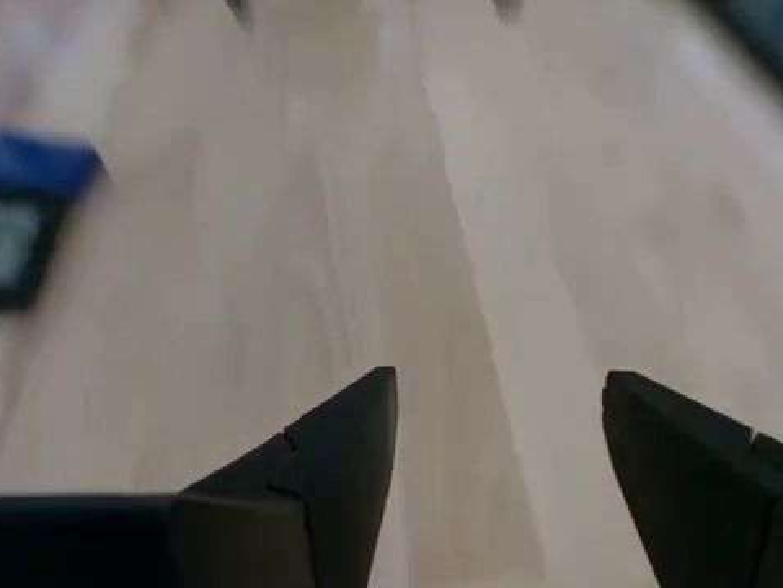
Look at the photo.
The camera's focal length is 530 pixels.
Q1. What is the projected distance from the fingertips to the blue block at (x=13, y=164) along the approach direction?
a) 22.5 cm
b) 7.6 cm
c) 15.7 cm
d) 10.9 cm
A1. c

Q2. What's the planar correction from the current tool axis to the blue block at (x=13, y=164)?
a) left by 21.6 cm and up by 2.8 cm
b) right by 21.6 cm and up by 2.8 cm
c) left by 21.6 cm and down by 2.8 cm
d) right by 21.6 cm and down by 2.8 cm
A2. a

